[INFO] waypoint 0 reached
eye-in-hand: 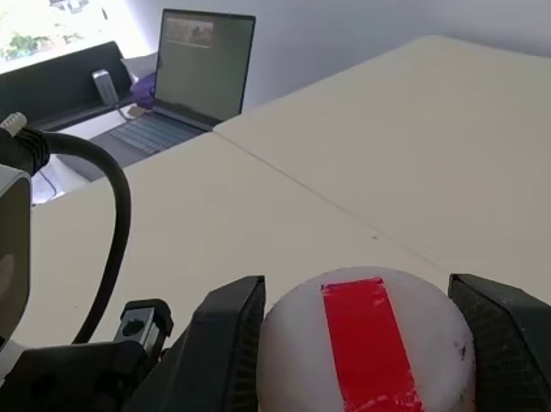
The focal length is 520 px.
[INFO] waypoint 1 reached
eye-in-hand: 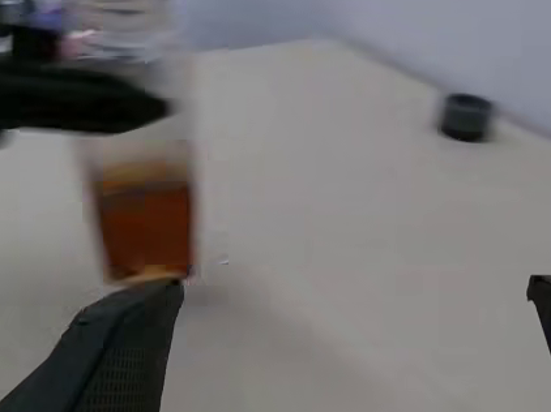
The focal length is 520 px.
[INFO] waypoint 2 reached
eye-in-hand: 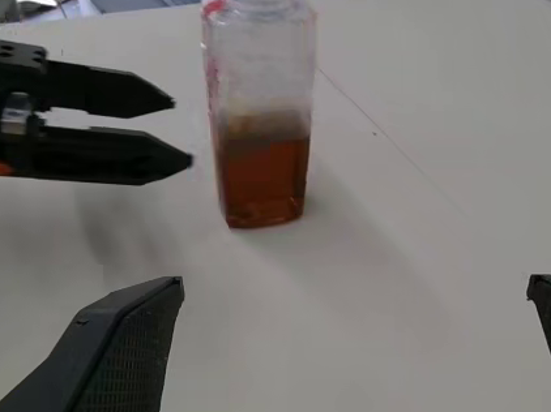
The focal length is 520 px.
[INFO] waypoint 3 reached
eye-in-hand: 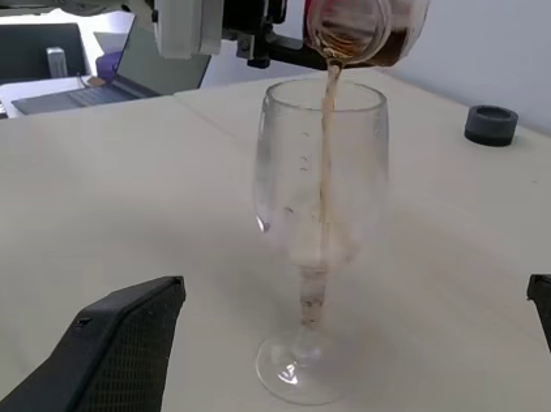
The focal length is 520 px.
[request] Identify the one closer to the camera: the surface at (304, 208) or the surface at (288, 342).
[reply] surface at (304, 208)
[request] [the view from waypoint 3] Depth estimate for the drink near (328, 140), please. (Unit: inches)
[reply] 8.9
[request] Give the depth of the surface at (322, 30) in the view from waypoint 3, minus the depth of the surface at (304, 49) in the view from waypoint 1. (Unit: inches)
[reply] -22.2
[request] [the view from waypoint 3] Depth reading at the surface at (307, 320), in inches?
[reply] 11.3
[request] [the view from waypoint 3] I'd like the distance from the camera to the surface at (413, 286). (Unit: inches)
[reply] 15.3
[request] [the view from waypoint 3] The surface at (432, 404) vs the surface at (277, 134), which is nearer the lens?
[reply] surface at (277, 134)
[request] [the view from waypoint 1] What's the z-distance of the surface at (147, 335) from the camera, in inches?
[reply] 3.2
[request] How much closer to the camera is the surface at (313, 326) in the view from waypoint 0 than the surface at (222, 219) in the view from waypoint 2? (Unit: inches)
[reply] 9.9
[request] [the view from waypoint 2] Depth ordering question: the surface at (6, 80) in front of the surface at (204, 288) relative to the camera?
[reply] yes
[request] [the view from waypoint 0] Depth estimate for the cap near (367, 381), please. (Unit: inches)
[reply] 2.9
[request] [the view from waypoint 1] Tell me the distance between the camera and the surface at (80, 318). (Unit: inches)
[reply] 3.0
